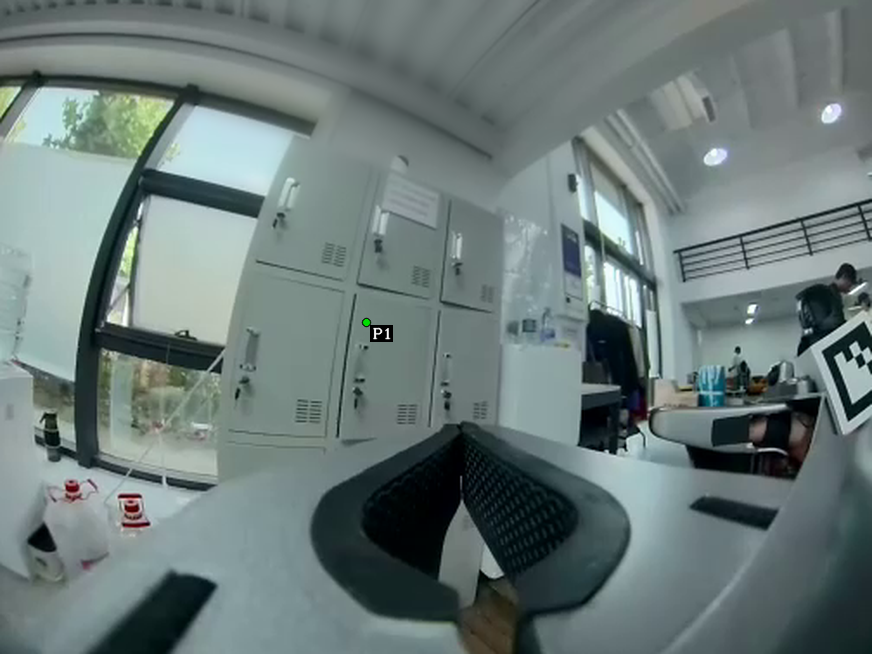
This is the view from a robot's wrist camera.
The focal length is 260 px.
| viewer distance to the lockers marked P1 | 75.1 cm |
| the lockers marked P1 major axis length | 39.4 cm |
